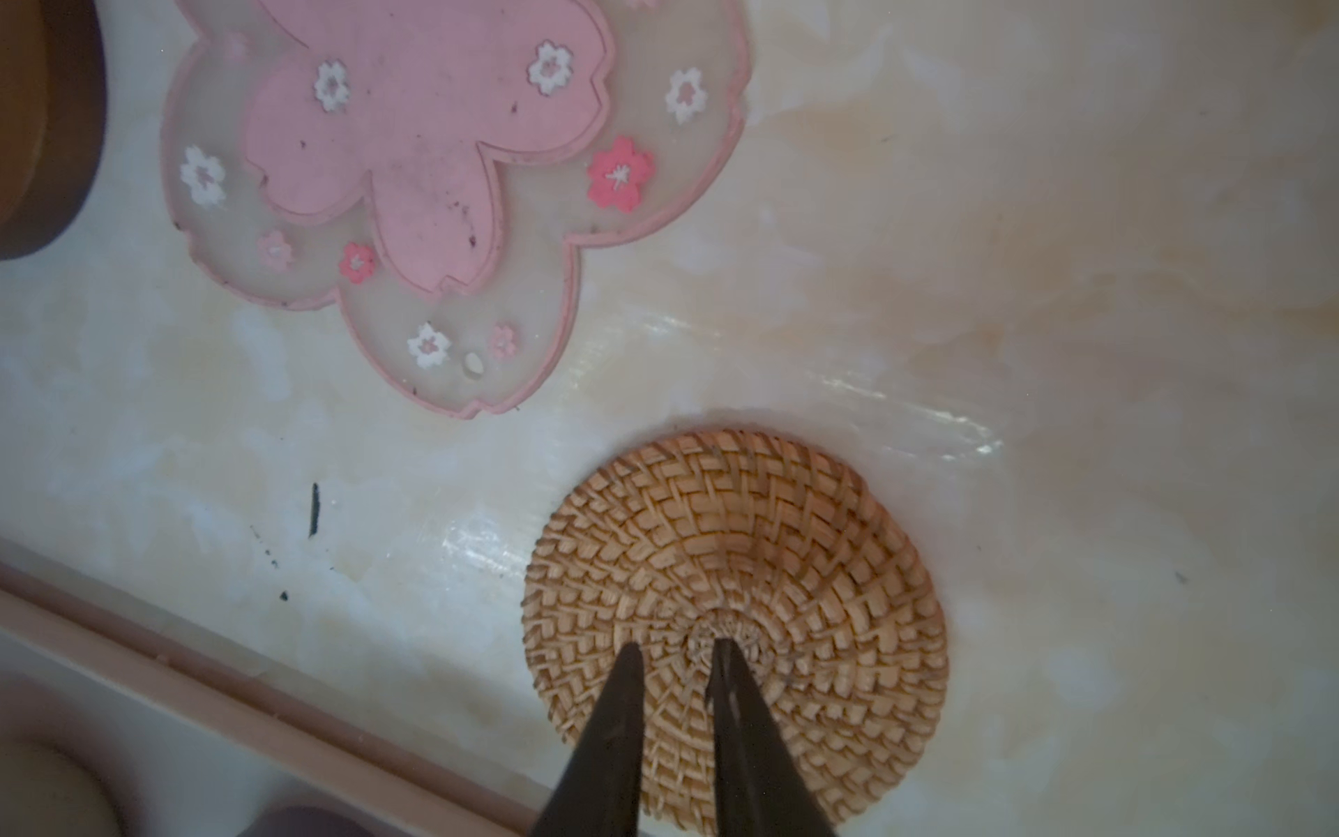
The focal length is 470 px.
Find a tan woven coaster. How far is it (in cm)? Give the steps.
Pixel: (797, 552)
Endpoints: (525, 651), (941, 609)
Span in pixels = √((941 − 525)² + (651 − 609)²) = 418 px
True span ≈ 10.7 cm
Distance = focal length × true span ÷ span in pixels = 470 × 10.7 ÷ 418 = 12.0 cm
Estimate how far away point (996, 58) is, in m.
0.09
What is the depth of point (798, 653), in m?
0.12
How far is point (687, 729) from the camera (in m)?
0.12
